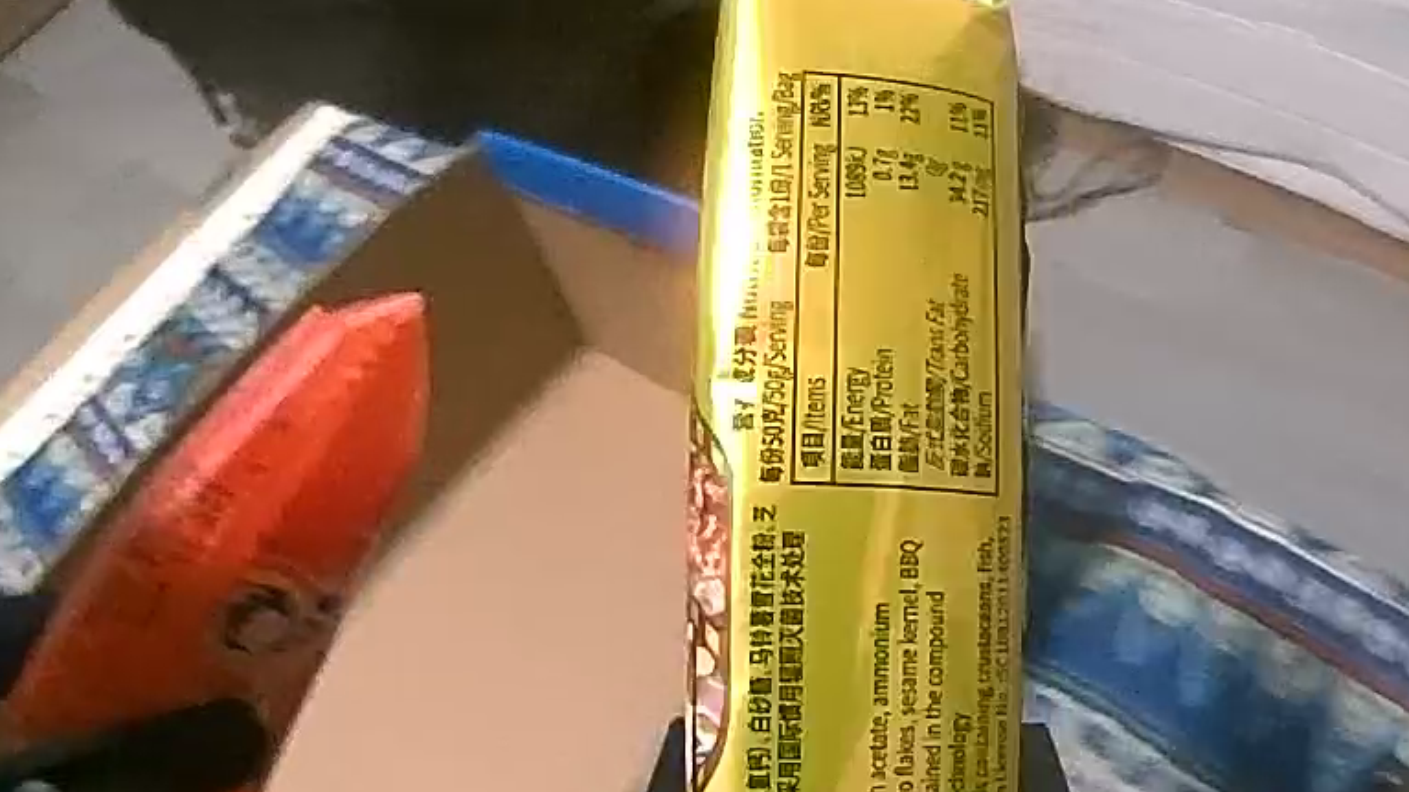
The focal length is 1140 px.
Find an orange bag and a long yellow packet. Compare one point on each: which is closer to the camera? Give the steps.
Orange bag: at (215, 585), depth ≈ 15.6 cm
Long yellow packet: at (858, 443), depth ≈ 10.2 cm
Depths: 10.2 < 15.6
Closer: long yellow packet
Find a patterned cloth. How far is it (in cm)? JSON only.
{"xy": [1226, 677], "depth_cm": 32.2}
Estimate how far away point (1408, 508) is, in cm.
77.7
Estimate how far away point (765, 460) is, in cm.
9.9
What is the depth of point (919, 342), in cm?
10.4
